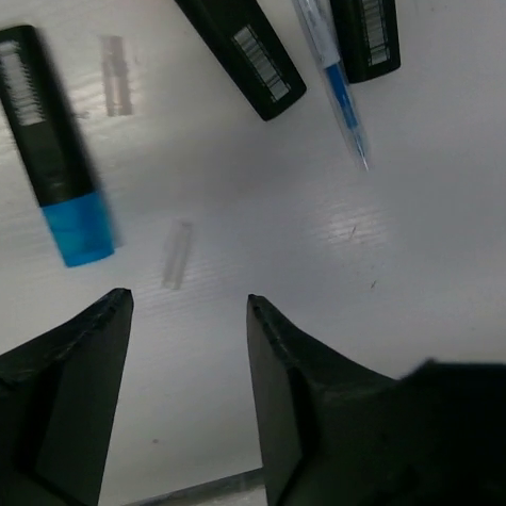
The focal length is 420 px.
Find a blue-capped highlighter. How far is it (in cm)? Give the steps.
Pixel: (48, 139)
Endpoints: (7, 29), (93, 260)
Size in pixels = √((93 − 7)² + (260 − 29)²) = 246 px
Real size ≈ 10.3 cm
Depth = focal length × real size / size in pixels = 420 × 10.3 / 246 = 17.6 cm
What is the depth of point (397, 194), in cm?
21.4
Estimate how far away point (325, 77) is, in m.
0.19
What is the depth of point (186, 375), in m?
0.24
